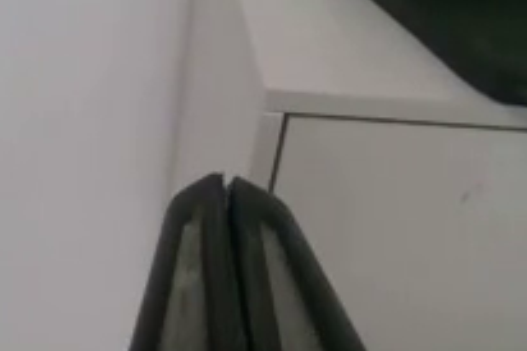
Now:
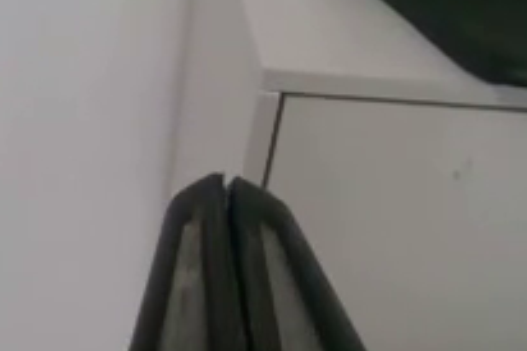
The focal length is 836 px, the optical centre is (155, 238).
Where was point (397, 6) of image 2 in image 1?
[404, 22]
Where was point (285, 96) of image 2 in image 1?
[288, 116]
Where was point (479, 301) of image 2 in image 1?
[488, 323]
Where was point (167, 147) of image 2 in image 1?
[167, 159]
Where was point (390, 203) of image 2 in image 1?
[397, 225]
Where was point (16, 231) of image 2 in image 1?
[14, 244]
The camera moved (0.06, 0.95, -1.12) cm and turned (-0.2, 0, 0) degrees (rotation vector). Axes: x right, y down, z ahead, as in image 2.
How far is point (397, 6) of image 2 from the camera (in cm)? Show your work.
Same point in image 1: (404, 22)
Lens distortion: small
Without the rotation = (404, 22) rotated by (0.2, 0, 0) degrees = (404, 19)
Parallax in y = 19 - 6 = 13 px
Pixels from centre = 19 - 238 = -219 px
Depth = (focal length * move down - pixels from centre * move ahead) / parallax = (836 * 0.95 - (-219) * (-1.12)) / 13 = (794.2 - 245.28) / 13 = 548.92 / 13 = 42.2 cm
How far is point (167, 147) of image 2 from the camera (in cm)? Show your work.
Same point in image 1: (167, 159)
Lens distortion: small
Without the rotation = (167, 159) rotated by (0.2, 0, 0) degrees = (167, 156)
Parallax in y = 156 - 147 = 9 px, too small to triangulate
Estimated depth ~ 72.7 cm
